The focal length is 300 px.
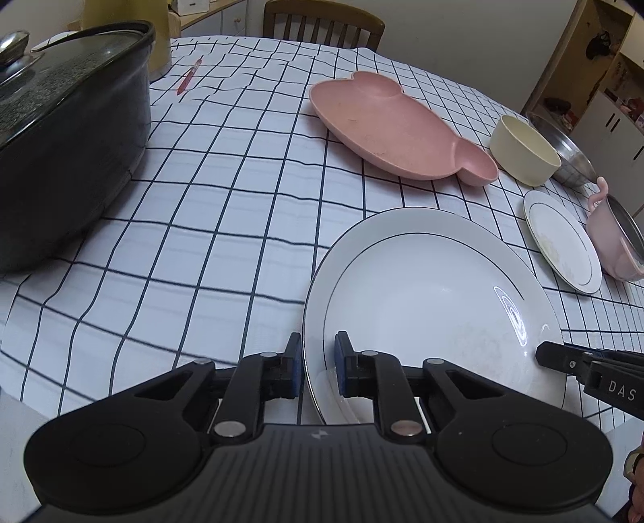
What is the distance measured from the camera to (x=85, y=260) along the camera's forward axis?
7.14 inches

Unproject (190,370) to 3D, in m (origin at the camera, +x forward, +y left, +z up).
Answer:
(0.088, 0.042, -0.033)

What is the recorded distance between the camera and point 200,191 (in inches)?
9.25

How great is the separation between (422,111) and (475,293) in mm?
254

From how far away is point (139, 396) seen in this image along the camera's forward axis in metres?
0.070

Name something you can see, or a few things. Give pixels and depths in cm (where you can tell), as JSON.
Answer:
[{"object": "big black lidded pot", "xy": [60, 141]}, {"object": "red pen", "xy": [188, 74], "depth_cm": 34.7}, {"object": "wooden chair", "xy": [325, 9], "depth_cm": 78.9}, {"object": "large white plate", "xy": [435, 302], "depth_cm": 19.7}]

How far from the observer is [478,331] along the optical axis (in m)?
0.191

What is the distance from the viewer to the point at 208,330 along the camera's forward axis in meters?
0.176

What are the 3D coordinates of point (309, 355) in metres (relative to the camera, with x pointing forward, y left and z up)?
(0.144, 0.005, -0.043)

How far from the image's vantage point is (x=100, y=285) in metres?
0.175

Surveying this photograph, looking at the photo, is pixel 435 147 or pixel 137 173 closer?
pixel 137 173

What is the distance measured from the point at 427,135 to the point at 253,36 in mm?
1047

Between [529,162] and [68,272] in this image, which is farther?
[529,162]

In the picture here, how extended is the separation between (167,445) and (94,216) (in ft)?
0.687

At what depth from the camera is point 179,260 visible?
0.198 m

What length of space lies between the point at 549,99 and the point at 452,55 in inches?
84.73

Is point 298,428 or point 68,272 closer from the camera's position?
point 298,428

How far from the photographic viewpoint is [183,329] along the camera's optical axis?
0.568 feet
